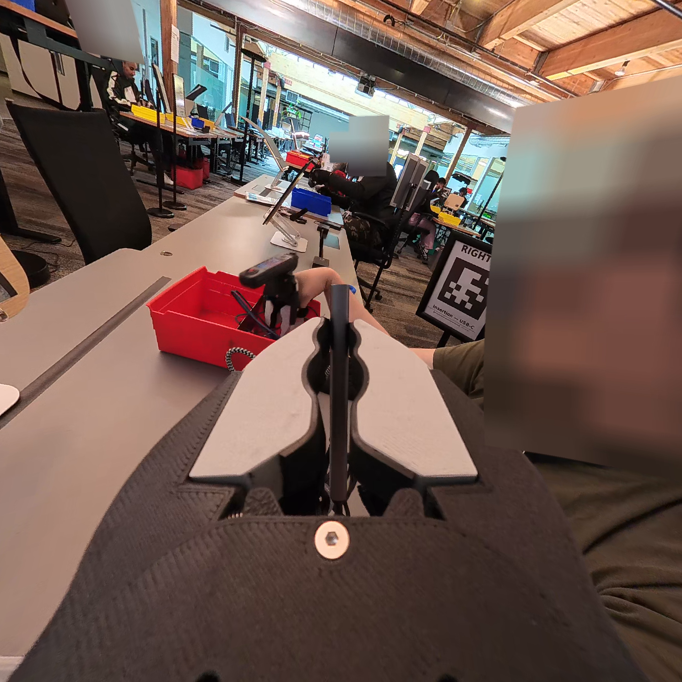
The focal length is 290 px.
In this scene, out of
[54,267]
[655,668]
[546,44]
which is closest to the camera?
[655,668]

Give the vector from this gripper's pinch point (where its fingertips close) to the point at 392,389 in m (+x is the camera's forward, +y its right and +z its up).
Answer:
(-0.057, 0.016, -0.024)

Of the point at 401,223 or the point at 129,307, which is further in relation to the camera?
the point at 401,223

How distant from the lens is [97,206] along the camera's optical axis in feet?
2.96

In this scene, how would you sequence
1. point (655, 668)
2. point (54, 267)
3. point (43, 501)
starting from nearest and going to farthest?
point (655, 668), point (43, 501), point (54, 267)

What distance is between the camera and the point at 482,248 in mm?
842

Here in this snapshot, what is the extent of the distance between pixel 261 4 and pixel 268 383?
7.09 metres

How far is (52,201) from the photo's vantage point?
2557mm

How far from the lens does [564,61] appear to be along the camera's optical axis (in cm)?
437.8

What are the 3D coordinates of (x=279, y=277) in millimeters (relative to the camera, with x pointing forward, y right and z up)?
(569, -123, 126)

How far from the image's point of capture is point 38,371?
1.436 ft

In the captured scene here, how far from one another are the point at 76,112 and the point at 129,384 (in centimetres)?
96.3

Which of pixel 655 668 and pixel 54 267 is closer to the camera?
pixel 655 668

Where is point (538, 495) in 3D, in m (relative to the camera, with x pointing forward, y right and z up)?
(0.060, 0.041, -0.032)

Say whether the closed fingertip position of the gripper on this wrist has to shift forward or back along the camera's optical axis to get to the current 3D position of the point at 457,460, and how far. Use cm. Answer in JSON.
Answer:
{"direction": "back", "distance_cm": 7.7}

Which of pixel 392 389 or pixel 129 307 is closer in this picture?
pixel 392 389

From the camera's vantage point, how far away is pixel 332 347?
13.1cm

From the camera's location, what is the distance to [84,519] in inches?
12.28

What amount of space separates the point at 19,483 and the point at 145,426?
12.8 centimetres

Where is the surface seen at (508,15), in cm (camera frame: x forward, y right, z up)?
(397.7, 233.3, 452.0)

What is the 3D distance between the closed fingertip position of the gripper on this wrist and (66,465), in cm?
42.4

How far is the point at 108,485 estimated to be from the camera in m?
0.34

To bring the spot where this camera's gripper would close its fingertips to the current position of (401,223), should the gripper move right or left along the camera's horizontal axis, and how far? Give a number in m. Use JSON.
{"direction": "right", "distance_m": 0.446}

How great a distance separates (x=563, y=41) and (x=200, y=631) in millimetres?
7208

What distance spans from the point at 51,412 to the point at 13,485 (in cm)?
10.4

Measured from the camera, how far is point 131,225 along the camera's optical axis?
1.07 meters

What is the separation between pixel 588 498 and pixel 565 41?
6982 mm
